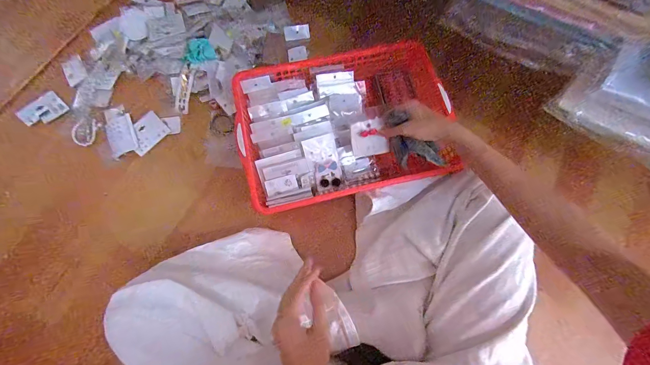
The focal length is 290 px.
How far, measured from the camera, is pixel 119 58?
2.157 ft

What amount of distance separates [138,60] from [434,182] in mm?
684

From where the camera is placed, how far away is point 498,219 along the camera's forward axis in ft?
1.488

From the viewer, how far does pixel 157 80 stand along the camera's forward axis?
64.0cm

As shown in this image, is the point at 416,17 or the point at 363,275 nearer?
the point at 363,275

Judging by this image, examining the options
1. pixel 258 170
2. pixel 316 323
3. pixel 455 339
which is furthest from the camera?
pixel 258 170

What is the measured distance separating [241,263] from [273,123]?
10.68 inches

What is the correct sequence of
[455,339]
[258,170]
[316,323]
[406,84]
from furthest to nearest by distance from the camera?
[406,84], [258,170], [455,339], [316,323]

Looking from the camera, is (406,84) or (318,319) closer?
(318,319)

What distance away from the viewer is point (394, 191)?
51.5 centimetres

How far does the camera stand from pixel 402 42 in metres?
0.591

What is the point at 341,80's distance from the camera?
60.3 centimetres

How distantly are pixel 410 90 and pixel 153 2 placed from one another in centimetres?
64.1

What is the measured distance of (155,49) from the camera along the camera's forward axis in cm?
65.0

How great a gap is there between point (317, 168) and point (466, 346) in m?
0.382

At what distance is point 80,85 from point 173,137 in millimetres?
243

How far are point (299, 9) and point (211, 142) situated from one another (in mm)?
367

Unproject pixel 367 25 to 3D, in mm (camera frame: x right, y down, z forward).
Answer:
(91, -337, 621)

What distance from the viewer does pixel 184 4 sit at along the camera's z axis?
0.701m

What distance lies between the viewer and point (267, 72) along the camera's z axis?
595mm

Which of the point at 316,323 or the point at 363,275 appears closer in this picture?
the point at 316,323

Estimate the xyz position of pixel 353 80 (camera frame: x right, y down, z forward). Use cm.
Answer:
(6.0, -21.3, 60.6)

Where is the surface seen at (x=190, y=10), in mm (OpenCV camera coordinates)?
(-321, -408, 689)
